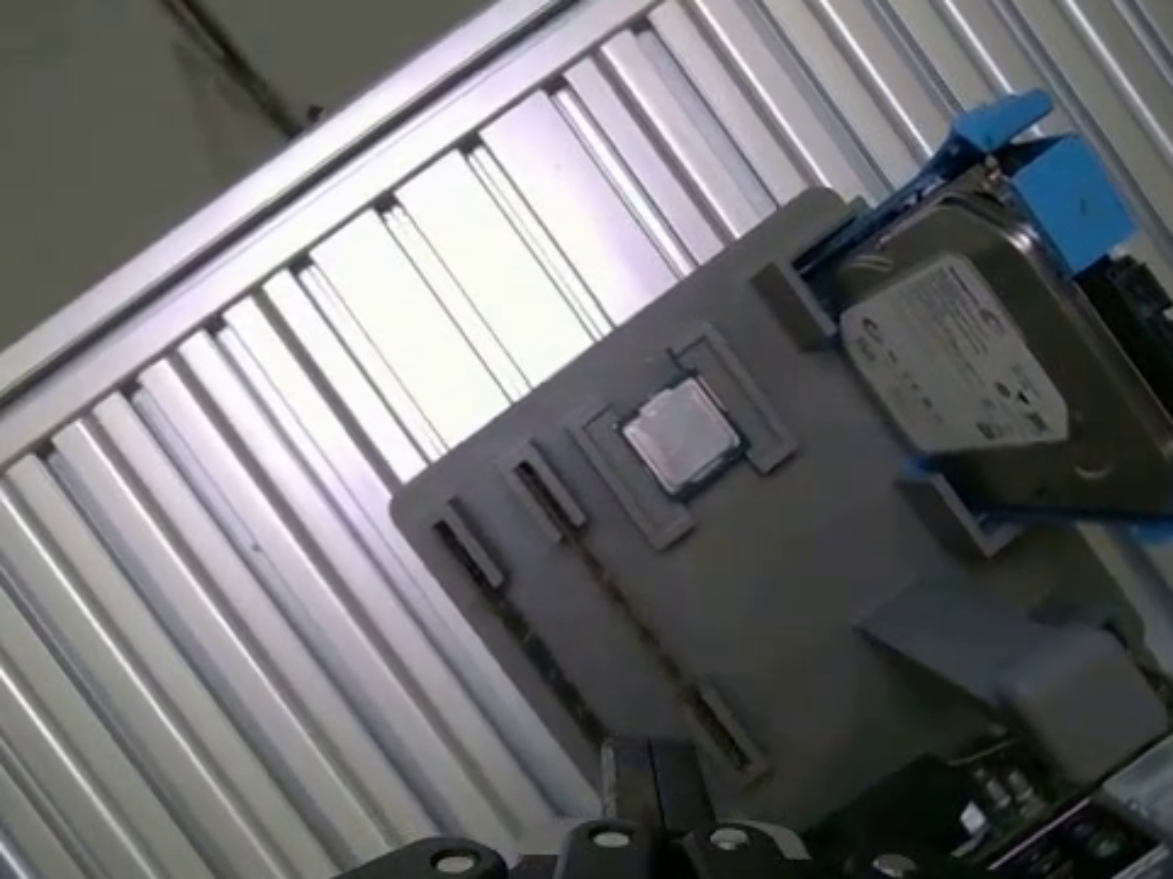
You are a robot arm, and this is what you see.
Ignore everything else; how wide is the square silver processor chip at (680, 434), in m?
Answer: 0.033m
